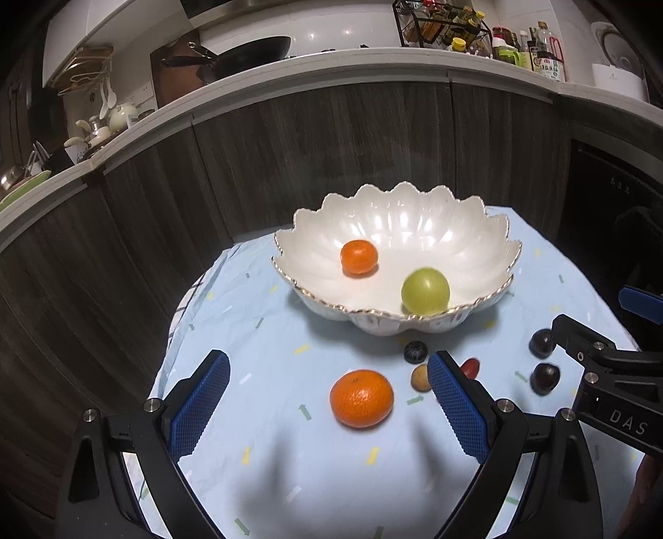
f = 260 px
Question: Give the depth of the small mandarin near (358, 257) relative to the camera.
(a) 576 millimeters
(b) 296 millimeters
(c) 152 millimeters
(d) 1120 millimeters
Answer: (b) 296 millimeters

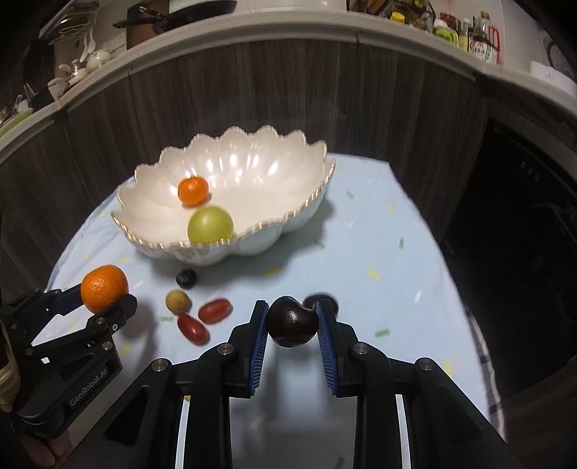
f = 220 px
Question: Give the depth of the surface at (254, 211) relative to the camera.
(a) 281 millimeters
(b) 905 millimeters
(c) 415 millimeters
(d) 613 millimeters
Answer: (a) 281 millimeters

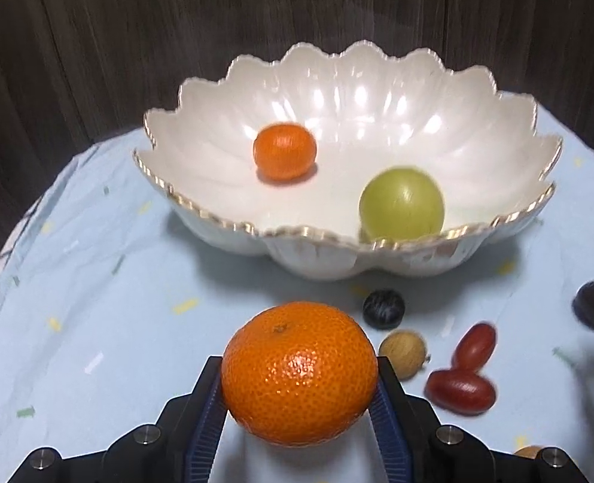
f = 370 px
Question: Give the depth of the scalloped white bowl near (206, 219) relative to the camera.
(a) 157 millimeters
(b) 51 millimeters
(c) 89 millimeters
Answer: (a) 157 millimeters

